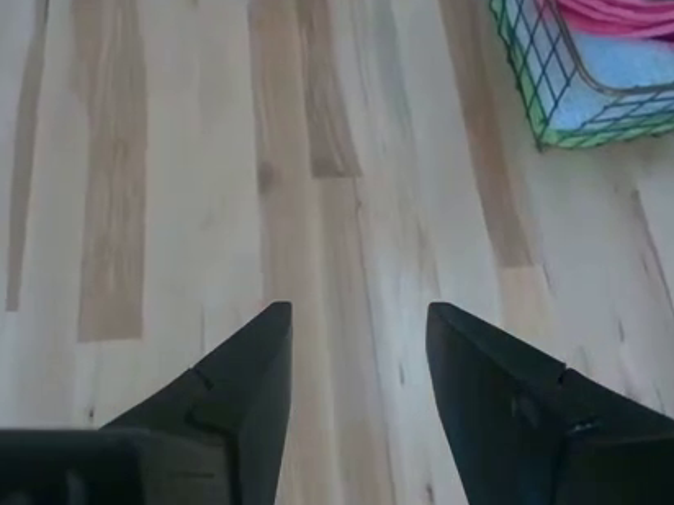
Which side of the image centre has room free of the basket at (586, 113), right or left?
Left.

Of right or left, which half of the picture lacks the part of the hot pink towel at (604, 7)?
Left.

